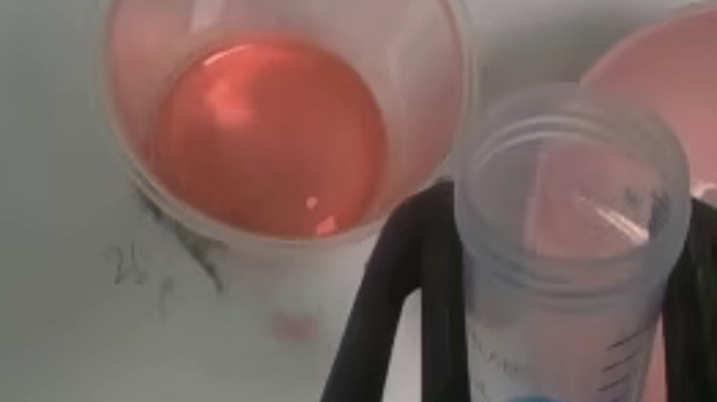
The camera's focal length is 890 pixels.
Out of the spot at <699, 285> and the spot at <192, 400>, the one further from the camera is the spot at <192, 400>.
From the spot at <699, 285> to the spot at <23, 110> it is 234mm.
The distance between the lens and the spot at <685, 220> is 108mm.
